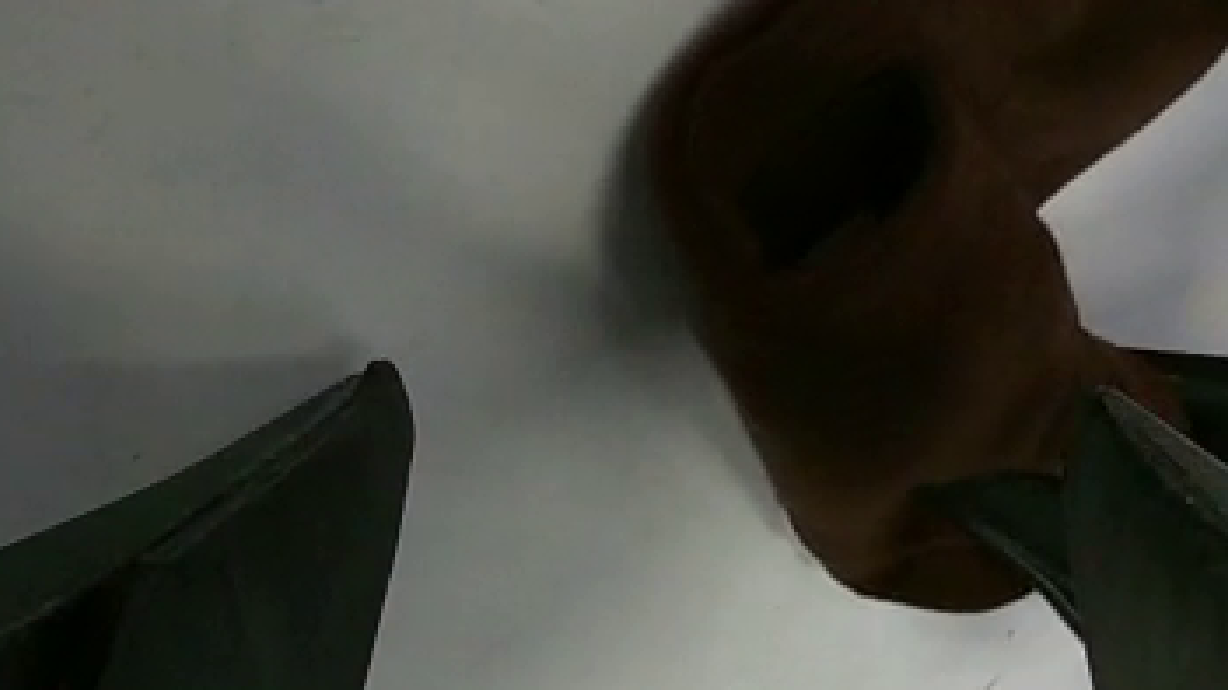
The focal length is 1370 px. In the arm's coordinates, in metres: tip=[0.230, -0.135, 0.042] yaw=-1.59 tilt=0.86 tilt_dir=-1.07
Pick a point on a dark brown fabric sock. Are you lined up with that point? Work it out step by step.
Dark brown fabric sock: at (858, 141)
Where the gripper would land if lowered vertically: (548, 294)
Error right in the image ~ 0.042 m
Error up in the image ~ 0.012 m
Image right, in the arm's axes = (cos(yaw), sin(yaw)) = (cos(-1.59), sin(-1.59)) = (-0.019, -1.000)
Image up, in the arm's axes = (-sin(yaw), cos(yaw)) = (1.000, -0.019)
Move = error right * image right + error up * image up = 0.042 * (-0.019, -1.000) + 0.012 * (1.000, -0.019) = (0.011, -0.042) m
Target = tip + move = (0.230, -0.135) + (0.011, -0.042) = (0.241, -0.177) m
Distance to move = sqrt(0.011**2 + (-0.042)**2) = 0.043 m
Lined up (within 0.02 m)? 0.043 >= 0.02, so no
